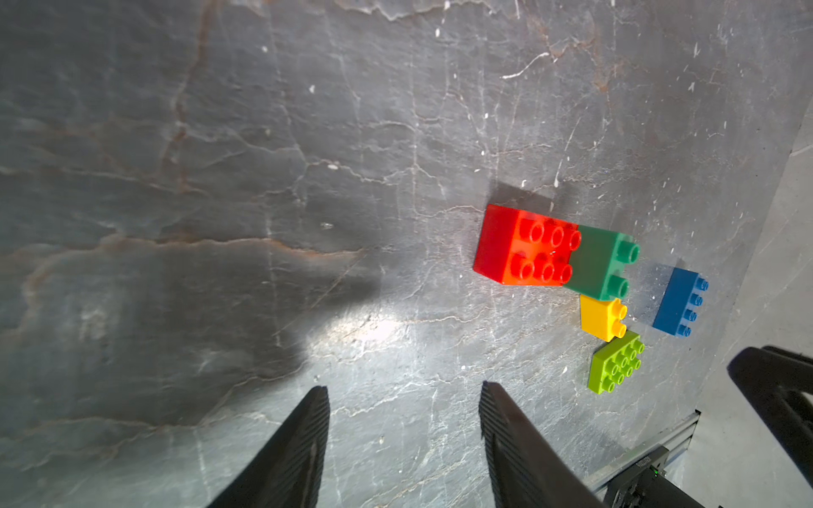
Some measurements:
Turning the image 90 degrees counterclockwise, in which half would the lime-green brick @ (616, 362) land, bottom or top?
top
If this picture were projected onto a translucent screen, which side would the yellow brick @ (602, 314) be on for someone watching from behind it: left or right?
left
Taking x to grow rightward, would the offset dx = x_centre - x_object for the lime-green brick @ (616, 362) be positive or negative?
negative
